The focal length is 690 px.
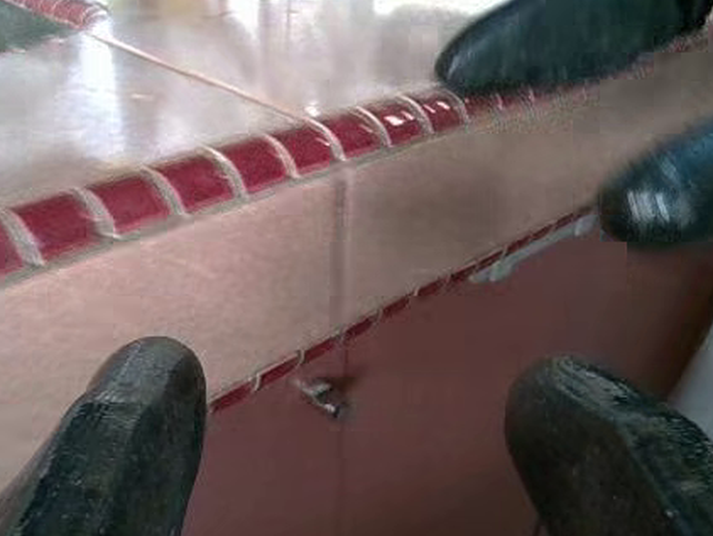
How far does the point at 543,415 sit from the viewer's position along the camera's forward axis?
9.6 centimetres

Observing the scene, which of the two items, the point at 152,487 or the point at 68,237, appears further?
the point at 68,237

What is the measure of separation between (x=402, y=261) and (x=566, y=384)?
164 mm

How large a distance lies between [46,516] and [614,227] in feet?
0.362

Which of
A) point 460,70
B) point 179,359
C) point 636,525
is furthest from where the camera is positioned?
point 460,70

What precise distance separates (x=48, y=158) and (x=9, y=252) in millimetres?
43

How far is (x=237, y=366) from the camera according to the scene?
217mm

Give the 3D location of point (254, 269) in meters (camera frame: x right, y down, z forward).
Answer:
(-0.031, 0.001, 0.203)

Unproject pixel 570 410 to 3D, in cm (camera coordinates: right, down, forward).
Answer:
(2.7, 1.8, 8.8)

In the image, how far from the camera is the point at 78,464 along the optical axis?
64mm

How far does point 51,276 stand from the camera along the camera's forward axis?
15.8 cm

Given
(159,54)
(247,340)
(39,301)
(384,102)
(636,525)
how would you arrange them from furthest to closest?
(159,54) → (384,102) → (247,340) → (39,301) → (636,525)

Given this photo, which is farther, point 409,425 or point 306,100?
point 409,425

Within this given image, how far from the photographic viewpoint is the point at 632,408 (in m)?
0.080

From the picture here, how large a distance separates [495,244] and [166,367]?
0.226m

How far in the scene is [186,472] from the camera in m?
0.092

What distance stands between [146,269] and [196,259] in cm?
1.5

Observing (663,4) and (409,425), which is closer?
(663,4)

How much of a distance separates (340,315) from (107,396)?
0.170m

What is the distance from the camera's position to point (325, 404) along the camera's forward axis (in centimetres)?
33.9

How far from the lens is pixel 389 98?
0.786ft

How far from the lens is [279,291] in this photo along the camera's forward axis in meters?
0.215

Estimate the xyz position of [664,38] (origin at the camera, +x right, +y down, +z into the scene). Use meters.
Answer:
(0.088, -0.066, 0.207)
